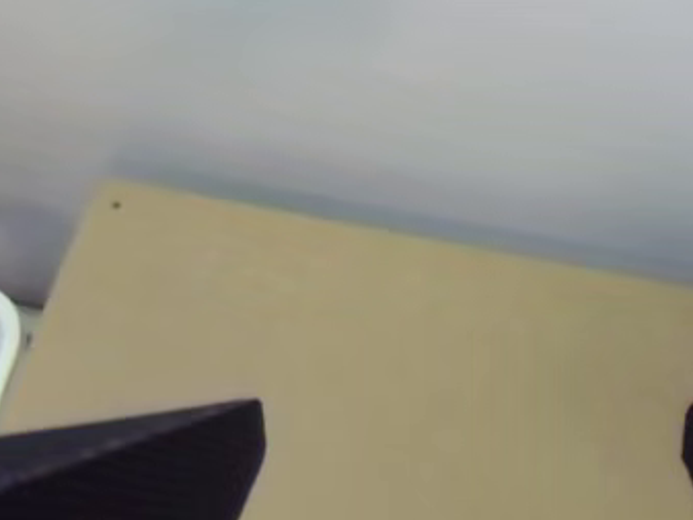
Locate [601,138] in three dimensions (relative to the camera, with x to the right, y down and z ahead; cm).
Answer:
(21.0, -10.1, 55.6)

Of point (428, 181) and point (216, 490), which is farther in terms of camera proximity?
point (428, 181)

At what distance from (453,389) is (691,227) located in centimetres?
29.1

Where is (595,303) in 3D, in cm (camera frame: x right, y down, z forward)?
(21.1, 3.8, 57.9)

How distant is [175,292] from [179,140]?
156 millimetres

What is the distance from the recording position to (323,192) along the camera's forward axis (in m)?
0.657

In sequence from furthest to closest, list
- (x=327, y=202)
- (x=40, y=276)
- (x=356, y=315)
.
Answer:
(x=40, y=276) > (x=327, y=202) > (x=356, y=315)

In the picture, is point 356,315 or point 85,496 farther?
point 356,315

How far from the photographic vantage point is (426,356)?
0.537 m

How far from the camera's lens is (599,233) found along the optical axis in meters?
0.642

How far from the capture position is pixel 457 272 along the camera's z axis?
58.6 cm

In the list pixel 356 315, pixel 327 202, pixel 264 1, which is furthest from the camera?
pixel 327 202

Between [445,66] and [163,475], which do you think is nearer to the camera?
[163,475]

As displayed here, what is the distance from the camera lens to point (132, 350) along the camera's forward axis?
51.9cm

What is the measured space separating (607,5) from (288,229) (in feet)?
1.028

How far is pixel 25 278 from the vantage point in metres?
0.861

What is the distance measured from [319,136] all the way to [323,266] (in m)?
0.113

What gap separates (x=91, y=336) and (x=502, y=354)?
1.052 ft

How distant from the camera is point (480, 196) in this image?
0.628 meters

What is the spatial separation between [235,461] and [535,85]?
0.485m

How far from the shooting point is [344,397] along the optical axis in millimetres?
511

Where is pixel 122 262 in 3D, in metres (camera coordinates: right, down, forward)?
(-0.185, 0.002, 0.565)

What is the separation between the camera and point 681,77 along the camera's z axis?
49.2cm
